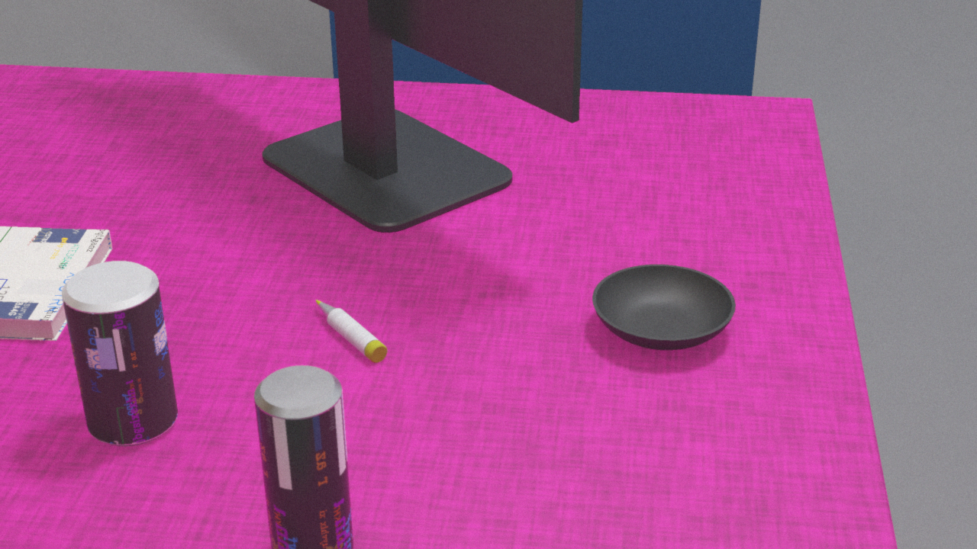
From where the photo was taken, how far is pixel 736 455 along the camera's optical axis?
3.295 ft

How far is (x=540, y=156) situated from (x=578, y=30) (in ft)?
1.063

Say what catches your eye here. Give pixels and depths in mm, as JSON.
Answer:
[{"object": "bowl", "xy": [663, 306], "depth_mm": 1167}]

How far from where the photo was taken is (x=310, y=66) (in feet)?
10.530

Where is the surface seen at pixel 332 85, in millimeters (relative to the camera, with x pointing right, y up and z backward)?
(-175, 211, -1571)

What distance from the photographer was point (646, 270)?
1.177 meters

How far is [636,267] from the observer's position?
1.176 metres

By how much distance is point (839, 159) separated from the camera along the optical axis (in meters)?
2.789

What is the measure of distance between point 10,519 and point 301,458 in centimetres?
24.2

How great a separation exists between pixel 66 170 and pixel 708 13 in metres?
1.581

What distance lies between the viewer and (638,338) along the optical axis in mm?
1088

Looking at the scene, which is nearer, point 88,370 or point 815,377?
point 88,370

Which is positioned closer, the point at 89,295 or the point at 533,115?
the point at 89,295

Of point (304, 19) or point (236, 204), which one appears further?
point (304, 19)

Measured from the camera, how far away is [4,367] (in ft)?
3.623

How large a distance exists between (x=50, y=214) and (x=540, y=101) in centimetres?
48.8

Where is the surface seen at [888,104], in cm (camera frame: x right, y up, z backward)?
(85.7, 36.4, -301.1)

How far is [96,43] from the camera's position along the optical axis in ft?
10.960
